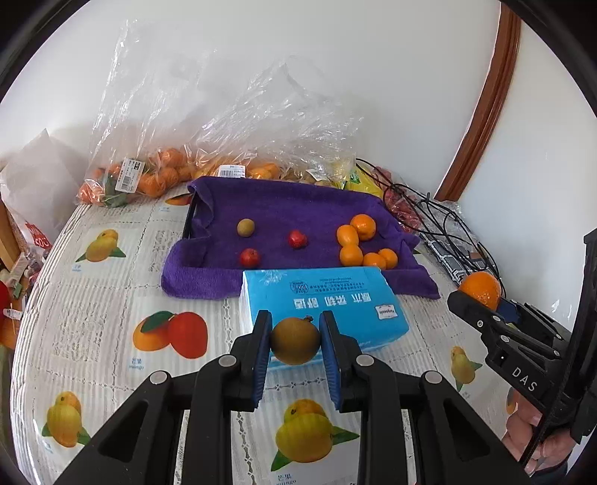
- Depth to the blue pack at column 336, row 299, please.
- The camera is 20.4 centimeters from the blue pack at column 336, row 299.
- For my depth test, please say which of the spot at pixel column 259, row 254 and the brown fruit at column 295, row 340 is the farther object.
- The spot at pixel column 259, row 254 is further.
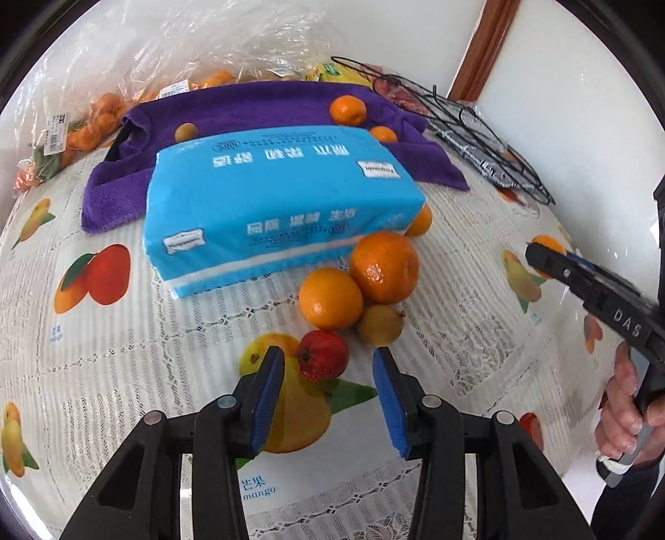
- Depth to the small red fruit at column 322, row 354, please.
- The camera is 11.6 centimeters from the small red fruit at column 322, row 354.
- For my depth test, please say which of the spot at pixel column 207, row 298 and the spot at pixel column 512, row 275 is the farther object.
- The spot at pixel column 512, row 275 is further.
